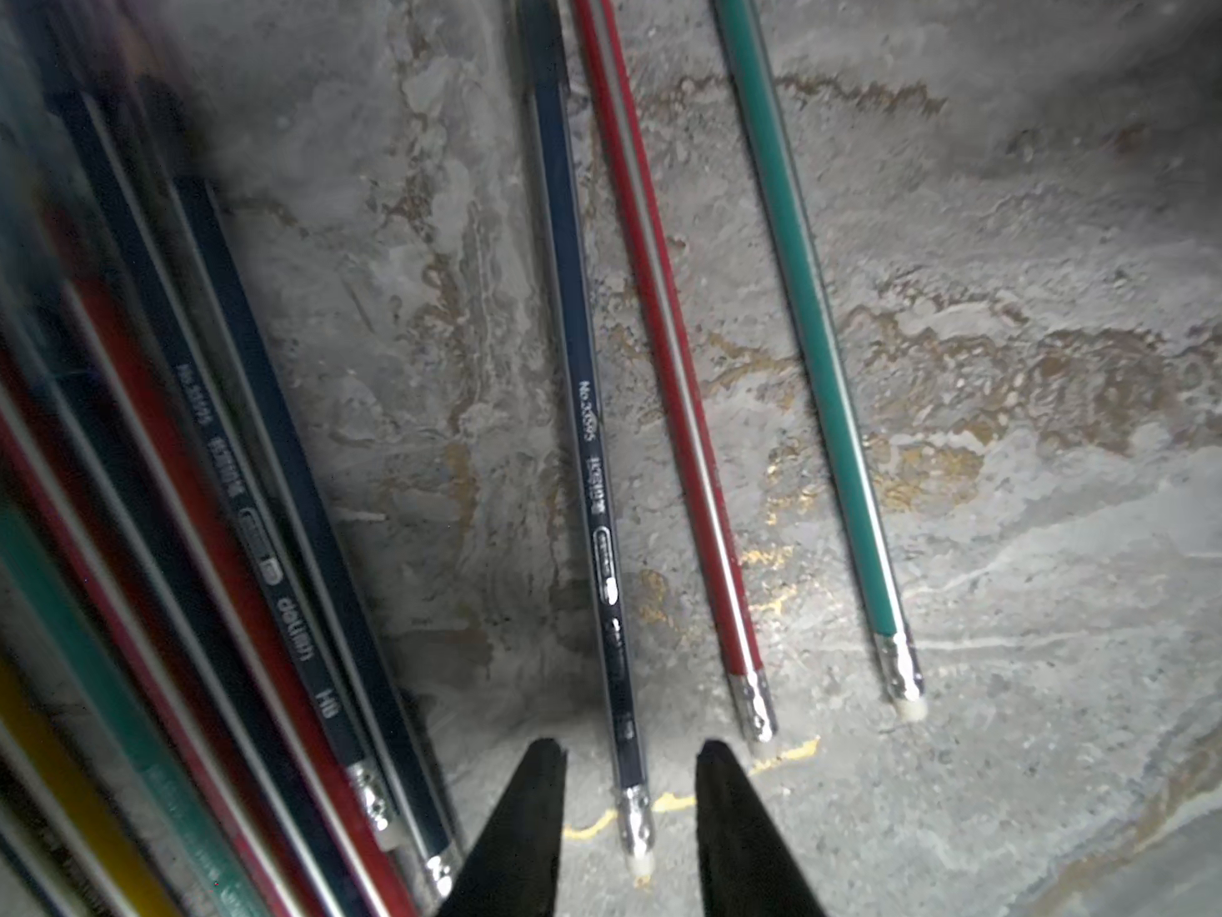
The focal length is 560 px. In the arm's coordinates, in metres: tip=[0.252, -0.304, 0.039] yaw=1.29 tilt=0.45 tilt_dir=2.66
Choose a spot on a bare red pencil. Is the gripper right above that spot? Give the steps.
Bare red pencil: at (598, 26)
Spot straight below the gripper: (622, 709)
Gap right in the image: about -0.004 m
Gap up in the image: about 0.133 m
Image right, in the arm's axes = (cos(yaw), sin(yaw)) = (cos(1.29), sin(1.29)) = (0.277, 0.961)
Image up, in the arm's axes = (-sin(yaw), cos(yaw)) = (-0.961, 0.277)
Move = gap right * image right + gap up * image up = -0.004 * (0.277, 0.961) + 0.133 * (-0.961, 0.277) = (-0.129, 0.033) m
Target = tip + move = (0.252, -0.304) + (-0.129, 0.033) = (0.123, -0.271) m
Distance to move = sqrt((-0.129)^2 + 0.033^2) = 0.133 m
Lined up (within 0.02 m)? 0.133 >= 0.02, so no
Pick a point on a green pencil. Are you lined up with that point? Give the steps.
Green pencil: at (814, 321)
Spot straight below the gripper: (622, 709)
Gap right in the image: about 0.040 m
Gap up in the image: about 0.077 m
Image right, in the arm's axes = (cos(yaw), sin(yaw)) = (cos(1.29), sin(1.29)) = (0.277, 0.961)
Image up, in the arm's axes = (-sin(yaw), cos(yaw)) = (-0.961, 0.277)
Move = gap right * image right + gap up * image up = 0.040 * (0.277, 0.961) + 0.077 * (-0.961, 0.277) = (-0.063, 0.060) m
Target = tip + move = (0.252, -0.304) + (-0.063, 0.060) = (0.189, -0.244) m
Distance to move = sqrt((-0.063)^2 + 0.060^2) = 0.087 m
Lined up (within 0.02 m)? 0.087 >= 0.02, so no
